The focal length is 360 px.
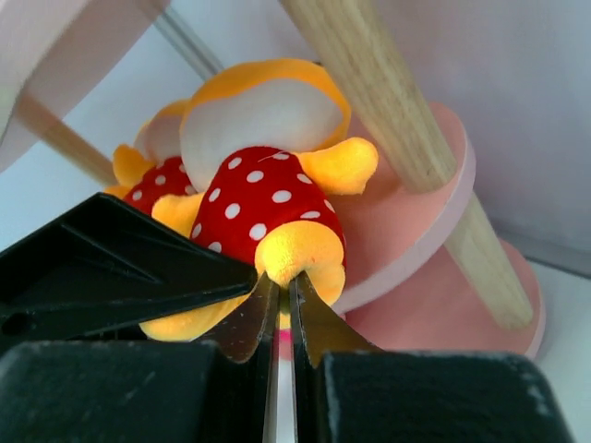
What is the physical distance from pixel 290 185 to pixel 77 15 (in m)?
0.10

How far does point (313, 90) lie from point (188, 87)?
1.464 ft

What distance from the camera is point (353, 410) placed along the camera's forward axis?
3.1cm

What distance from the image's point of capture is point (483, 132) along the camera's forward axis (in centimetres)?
29.5

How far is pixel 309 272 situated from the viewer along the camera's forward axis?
13.9 cm

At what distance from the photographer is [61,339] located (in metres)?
0.12

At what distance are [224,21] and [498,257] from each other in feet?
1.35

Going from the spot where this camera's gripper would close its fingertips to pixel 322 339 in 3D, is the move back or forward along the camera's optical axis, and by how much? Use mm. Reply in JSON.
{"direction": "back", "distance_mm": 71}

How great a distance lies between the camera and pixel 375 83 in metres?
0.15

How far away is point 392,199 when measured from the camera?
0.20 m

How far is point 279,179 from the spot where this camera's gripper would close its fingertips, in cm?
4.4

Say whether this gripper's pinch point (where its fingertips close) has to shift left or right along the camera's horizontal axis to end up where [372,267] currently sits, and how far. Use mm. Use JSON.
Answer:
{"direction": "right", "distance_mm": 42}

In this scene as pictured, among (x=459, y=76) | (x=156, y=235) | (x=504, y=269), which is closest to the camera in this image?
(x=156, y=235)

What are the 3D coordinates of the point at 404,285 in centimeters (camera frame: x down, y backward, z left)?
(6.2, -36.5, -11.0)

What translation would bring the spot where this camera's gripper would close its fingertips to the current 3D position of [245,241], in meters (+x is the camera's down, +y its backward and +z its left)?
(-0.013, -0.005, 0.018)

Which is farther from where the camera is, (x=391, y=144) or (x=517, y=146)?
(x=517, y=146)

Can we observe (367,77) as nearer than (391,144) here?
Yes

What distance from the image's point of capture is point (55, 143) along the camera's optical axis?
1.232 feet

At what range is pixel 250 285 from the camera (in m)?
0.14

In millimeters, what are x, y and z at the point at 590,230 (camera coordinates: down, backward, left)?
(5, -296, -245)

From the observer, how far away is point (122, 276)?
0.14 metres

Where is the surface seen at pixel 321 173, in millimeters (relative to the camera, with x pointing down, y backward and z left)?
(-25, -178, -13)

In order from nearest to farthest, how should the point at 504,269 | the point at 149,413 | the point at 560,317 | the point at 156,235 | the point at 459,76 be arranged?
the point at 149,413 → the point at 156,235 → the point at 504,269 → the point at 459,76 → the point at 560,317

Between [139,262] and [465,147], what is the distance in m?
0.17

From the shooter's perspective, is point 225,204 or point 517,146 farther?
point 517,146

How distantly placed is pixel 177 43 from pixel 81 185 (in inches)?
10.00

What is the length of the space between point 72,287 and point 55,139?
312 mm
